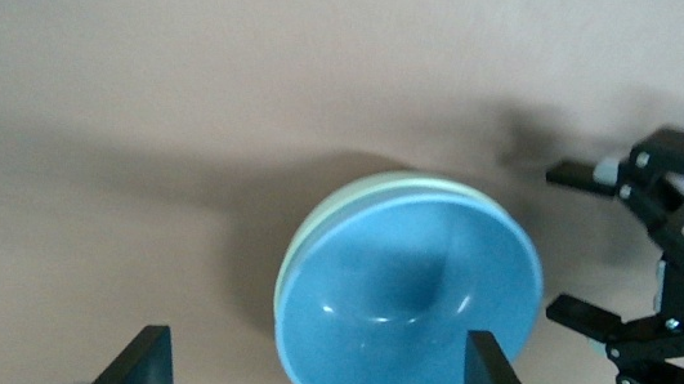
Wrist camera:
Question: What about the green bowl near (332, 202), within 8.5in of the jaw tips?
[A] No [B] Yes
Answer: B

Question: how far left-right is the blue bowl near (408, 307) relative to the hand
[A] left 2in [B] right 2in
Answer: B

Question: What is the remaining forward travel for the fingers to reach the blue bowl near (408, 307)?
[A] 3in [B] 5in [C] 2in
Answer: B

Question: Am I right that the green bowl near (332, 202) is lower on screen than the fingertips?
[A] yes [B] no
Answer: B

